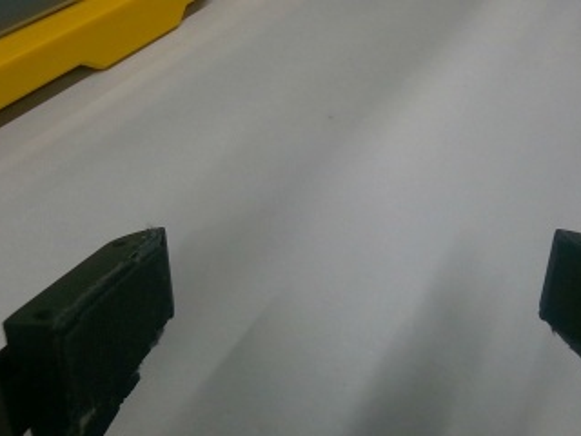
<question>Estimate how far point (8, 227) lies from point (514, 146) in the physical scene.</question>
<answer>21 cm</answer>
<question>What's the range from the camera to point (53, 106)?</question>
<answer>19 cm</answer>
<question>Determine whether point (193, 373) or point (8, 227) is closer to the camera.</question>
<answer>Point (193, 373)</answer>
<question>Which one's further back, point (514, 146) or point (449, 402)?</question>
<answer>Point (514, 146)</answer>
